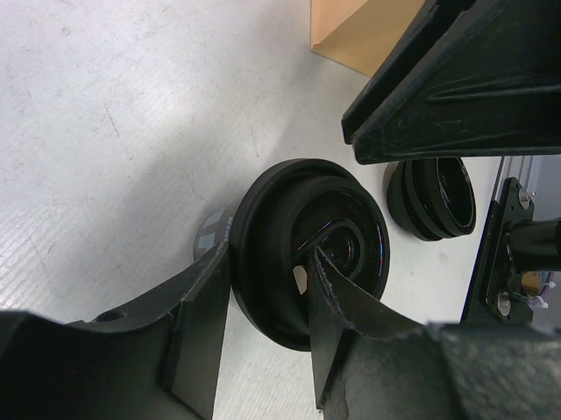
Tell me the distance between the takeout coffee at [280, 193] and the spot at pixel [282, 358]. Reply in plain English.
Straight line: 0.156 metres.
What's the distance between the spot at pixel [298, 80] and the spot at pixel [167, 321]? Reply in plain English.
Roughly 0.264 metres in a straight line.
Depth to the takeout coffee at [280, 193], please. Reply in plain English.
Close to 0.147 metres.
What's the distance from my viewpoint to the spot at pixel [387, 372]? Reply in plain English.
Close to 0.044 metres.
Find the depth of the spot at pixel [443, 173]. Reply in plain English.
The camera is 0.335 metres from the spot at pixel [443, 173].
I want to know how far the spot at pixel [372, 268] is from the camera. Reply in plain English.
Depth: 0.171 metres.
